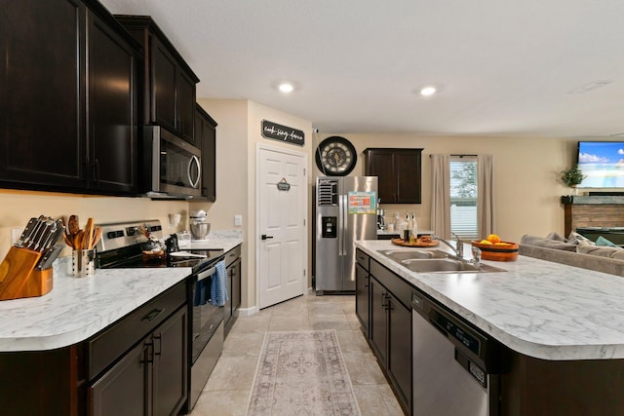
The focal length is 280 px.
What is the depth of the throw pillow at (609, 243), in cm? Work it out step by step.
Opposite edges: (595, 243), (623, 245)
Physical span parallel to the image plane ≈ 36.9 cm
Apparent span = √((623 − 595)² + (245 − 243)²) = 28 px
Depth = focal length × physical span ÷ apparent span = 280 × 36.9 ÷ 28 = 369.0 cm
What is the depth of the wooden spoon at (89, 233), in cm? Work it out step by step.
Opposite edges: (90, 218), (87, 249)
Physical span parallel to the image plane ≈ 16.8 cm
Apparent span = √((90 − 87)² + (249 − 218)²) = 31 px
Depth = focal length × physical span ÷ apparent span = 280 × 16.8 ÷ 31 = 151.7 cm
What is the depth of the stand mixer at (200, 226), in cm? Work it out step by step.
Opposite edges: (200, 209), (200, 240)
Physical span parallel to the image plane ≈ 34.6 cm
Apparent span = 240 − 209 = 31 px
Depth = focal length × physical span ÷ apparent span = 280 × 34.6 ÷ 31 = 312.5 cm
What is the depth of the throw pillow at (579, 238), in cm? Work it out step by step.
Opposite edges: (570, 232), (594, 245)
Physical span parallel to the image plane ≈ 33.8 cm
Apparent span = √((594 − 570)² + (245 − 232)²) = 27 px
Depth = focal length × physical span ÷ apparent span = 280 × 33.8 ÷ 27 = 350.5 cm
